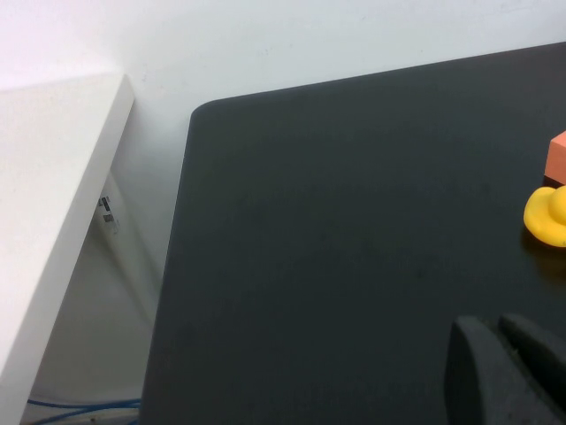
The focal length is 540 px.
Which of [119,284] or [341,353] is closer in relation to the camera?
[341,353]

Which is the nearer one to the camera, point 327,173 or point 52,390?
point 327,173

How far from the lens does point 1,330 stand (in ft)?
1.27

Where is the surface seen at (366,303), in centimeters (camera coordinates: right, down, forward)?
(6.2, 6.6, 41.2)

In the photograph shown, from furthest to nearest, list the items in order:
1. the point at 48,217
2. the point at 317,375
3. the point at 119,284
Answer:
the point at 119,284
the point at 48,217
the point at 317,375

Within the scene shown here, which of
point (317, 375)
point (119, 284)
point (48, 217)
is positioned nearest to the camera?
point (317, 375)

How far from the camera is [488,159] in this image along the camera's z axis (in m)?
0.53

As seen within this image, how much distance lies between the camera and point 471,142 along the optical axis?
1.820ft

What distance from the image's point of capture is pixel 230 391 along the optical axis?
1.211ft

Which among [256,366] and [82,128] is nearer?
[256,366]

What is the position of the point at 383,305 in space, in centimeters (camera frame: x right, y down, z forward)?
(7.4, 6.7, 40.8)

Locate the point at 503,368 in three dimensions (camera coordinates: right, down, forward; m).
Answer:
(0.036, 0.025, 0.090)

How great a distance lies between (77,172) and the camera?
1.771 feet

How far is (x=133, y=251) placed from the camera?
2.873 feet

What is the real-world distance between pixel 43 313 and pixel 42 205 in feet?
0.41

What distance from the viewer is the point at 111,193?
2.673 feet

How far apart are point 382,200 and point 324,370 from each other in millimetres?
190

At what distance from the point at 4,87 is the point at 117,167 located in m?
0.18

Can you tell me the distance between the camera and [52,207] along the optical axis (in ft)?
1.64

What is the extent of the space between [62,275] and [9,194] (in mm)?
125

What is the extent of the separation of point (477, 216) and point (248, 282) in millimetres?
206

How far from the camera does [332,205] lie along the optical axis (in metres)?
0.51

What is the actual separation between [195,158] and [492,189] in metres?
0.31
